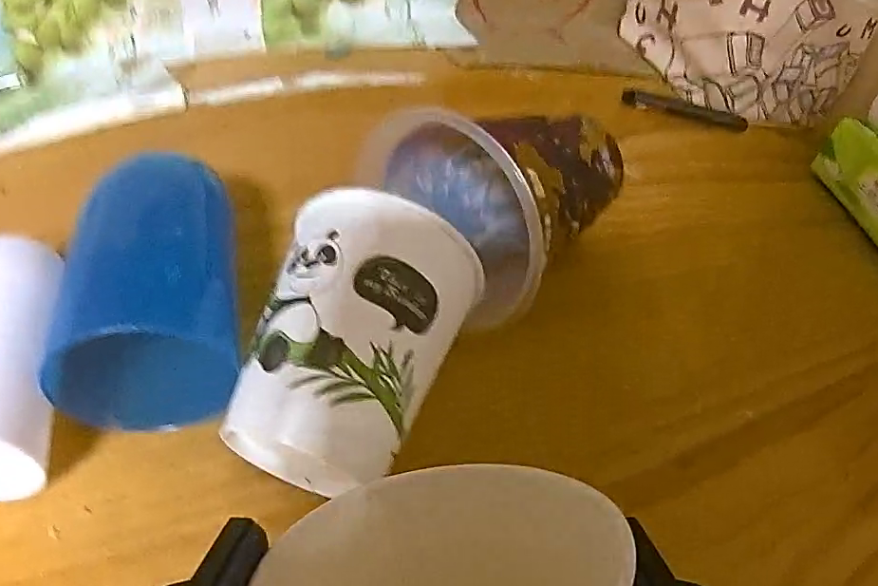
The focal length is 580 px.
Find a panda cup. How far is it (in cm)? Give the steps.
Location: (376, 288)
Endpoints: (267, 300), (431, 382)
Apparent span = √((431 - 267)² + (382 - 300)²) = 183 px
True span ≈ 5.8 cm
Depth = focal length × true span / apparent span = 580 × 5.8 / 183 = 18.4 cm
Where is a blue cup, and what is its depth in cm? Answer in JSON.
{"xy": [143, 352], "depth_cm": 18.0}
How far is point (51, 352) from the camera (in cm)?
15.5
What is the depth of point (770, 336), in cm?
27.8
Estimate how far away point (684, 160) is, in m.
0.35
